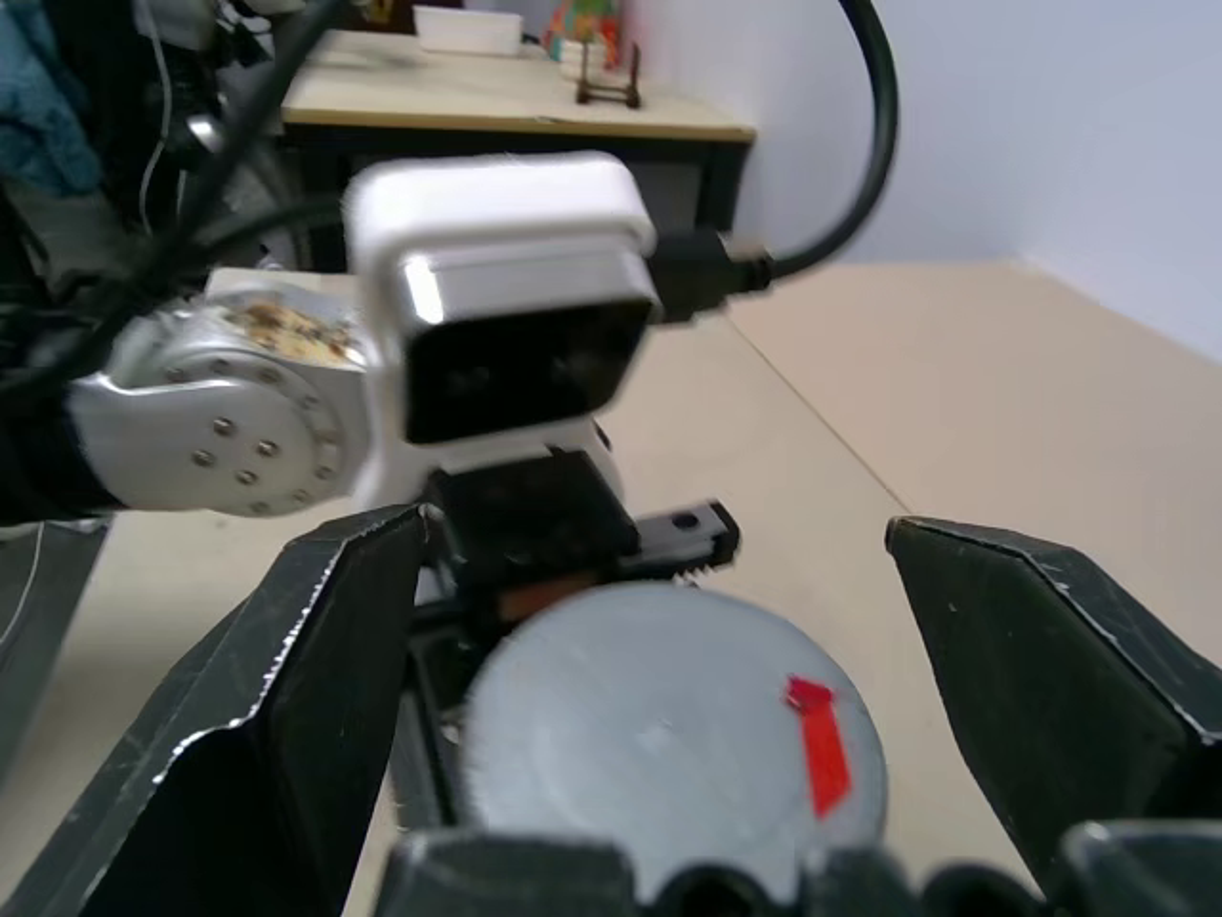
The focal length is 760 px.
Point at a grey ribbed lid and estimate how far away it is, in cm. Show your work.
Pixel: (667, 755)
Edge pixels: (461, 743), (879, 743)
Apparent span = 879 - 461 = 418 px
Physical span ~ 5.1 cm
Distance = focal length * physical span / apparent span = 760 * 5.1 / 418 = 9.3 cm
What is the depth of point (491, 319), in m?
0.12
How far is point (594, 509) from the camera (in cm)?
15.4
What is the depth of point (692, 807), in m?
0.08
